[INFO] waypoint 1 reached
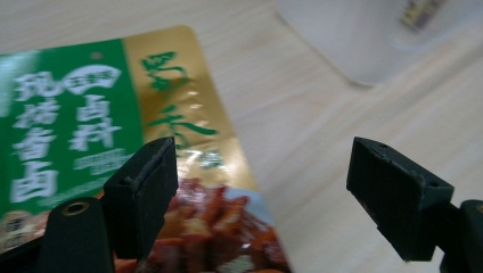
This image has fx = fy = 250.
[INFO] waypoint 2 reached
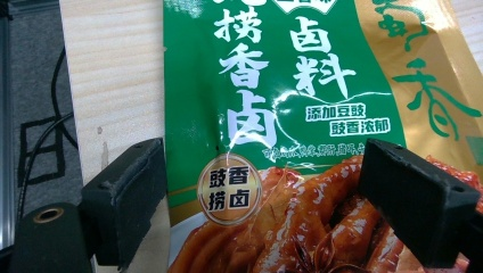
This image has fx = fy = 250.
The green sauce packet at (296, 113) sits 4.2 inches from the camera.
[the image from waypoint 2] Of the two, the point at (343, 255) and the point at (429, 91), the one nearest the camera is the point at (343, 255).
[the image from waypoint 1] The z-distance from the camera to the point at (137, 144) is 6.4 inches.
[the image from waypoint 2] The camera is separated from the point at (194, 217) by 3.7 inches.
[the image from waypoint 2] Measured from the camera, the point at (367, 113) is 4.3 inches away.
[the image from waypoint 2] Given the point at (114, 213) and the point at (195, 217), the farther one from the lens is the point at (195, 217).
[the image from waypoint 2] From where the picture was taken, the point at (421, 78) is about 4.7 inches away.
